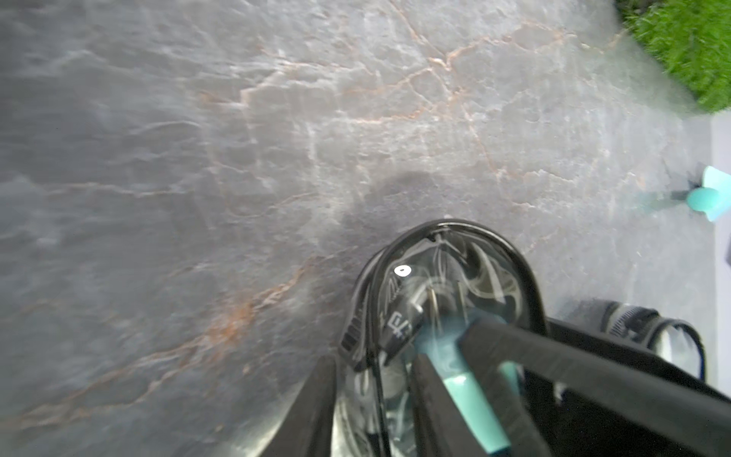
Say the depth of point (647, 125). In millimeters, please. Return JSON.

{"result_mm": 275}

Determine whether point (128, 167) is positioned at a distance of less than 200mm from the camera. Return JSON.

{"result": true}

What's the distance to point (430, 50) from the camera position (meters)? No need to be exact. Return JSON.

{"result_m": 0.13}

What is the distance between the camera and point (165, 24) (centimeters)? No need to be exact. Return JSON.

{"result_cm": 8}

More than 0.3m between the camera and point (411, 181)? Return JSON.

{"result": false}

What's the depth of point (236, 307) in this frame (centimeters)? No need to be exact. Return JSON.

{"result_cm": 9}

